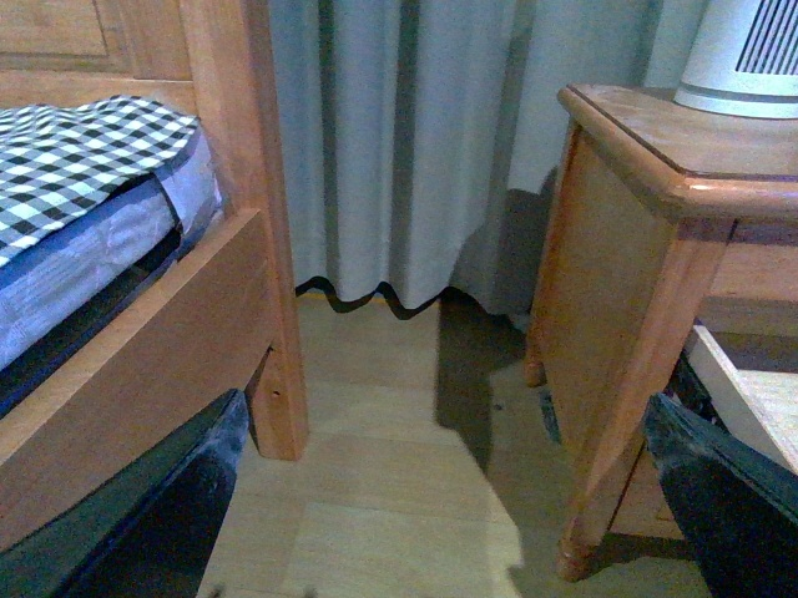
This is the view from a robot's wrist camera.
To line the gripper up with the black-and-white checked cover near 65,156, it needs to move 0.24 meters to the left.
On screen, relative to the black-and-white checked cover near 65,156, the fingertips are lower.
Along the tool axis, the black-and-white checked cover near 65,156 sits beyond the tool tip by 0.27 meters.
